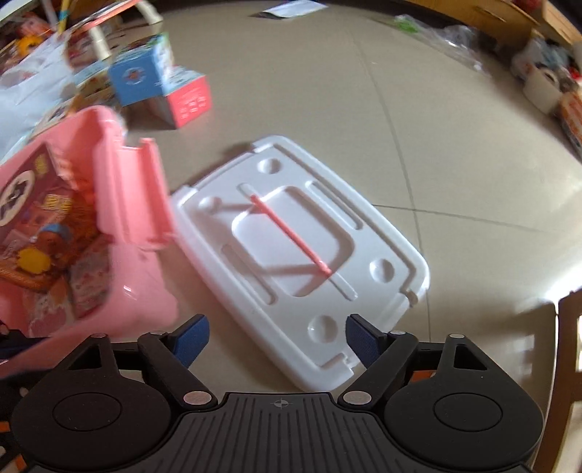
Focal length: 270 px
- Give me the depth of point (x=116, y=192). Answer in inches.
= 5.7
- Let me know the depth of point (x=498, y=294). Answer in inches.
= 10.8
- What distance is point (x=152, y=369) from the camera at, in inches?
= 2.6
